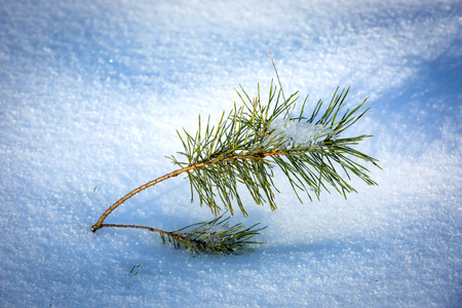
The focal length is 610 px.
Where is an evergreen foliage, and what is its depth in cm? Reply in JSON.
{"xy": [214, 237], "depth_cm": 48.0}
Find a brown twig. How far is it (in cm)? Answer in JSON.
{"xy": [165, 178], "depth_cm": 47.0}
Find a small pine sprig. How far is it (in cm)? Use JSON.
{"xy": [258, 160], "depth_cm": 45.4}
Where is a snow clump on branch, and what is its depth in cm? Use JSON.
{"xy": [299, 131], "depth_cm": 45.6}
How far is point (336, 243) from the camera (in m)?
0.494
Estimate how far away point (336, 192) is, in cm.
54.6
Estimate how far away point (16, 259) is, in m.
0.472
